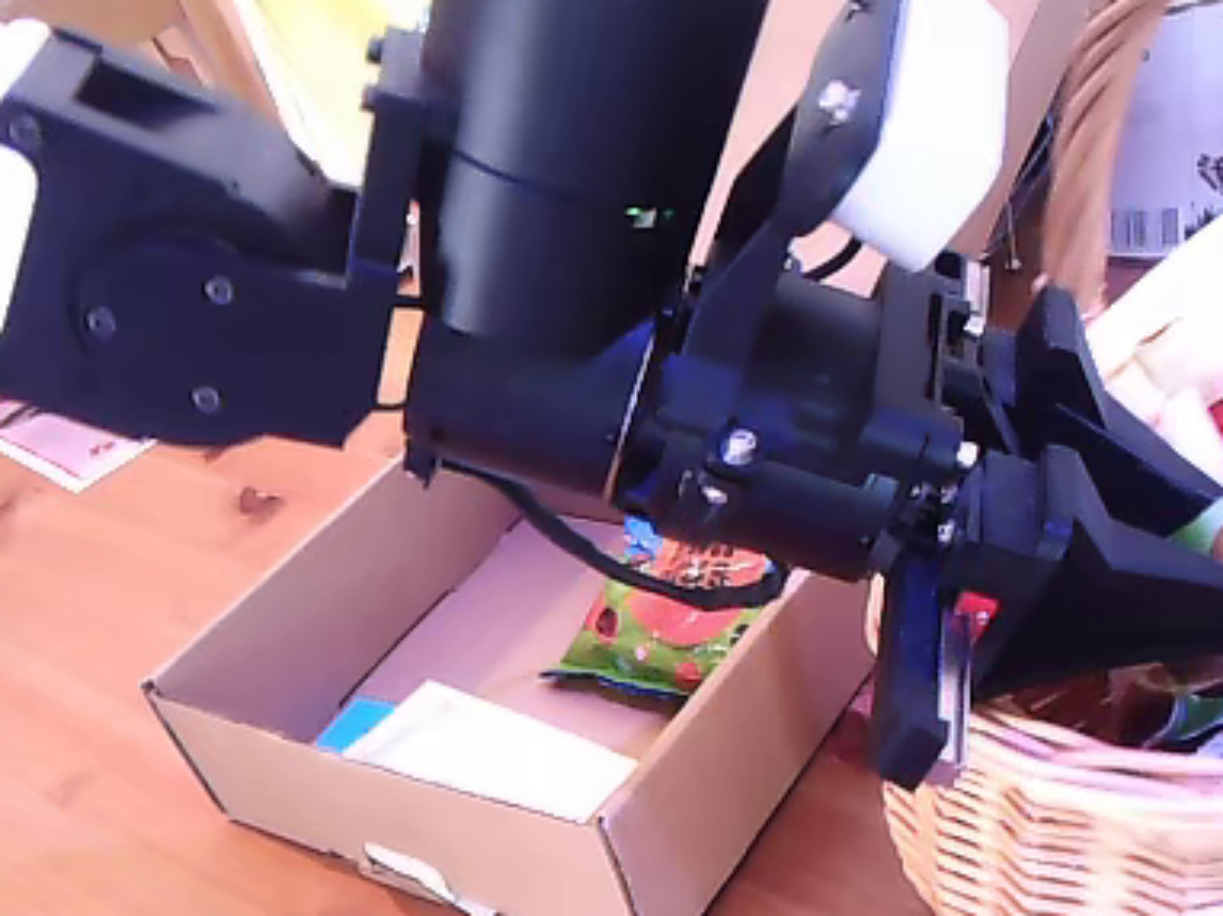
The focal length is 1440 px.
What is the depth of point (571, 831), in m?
0.407
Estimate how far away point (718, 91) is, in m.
0.258
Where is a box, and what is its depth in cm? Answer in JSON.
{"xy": [421, 584], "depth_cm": 59.1}
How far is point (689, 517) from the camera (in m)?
0.305
